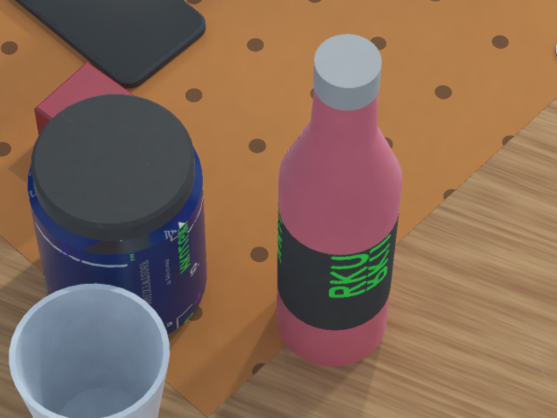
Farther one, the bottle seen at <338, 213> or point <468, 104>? point <468, 104>
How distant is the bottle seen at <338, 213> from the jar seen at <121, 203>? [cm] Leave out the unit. 11.1
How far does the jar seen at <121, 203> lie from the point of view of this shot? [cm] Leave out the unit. 93.8
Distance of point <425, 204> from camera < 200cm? Yep.
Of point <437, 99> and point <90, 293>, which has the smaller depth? point <90, 293>
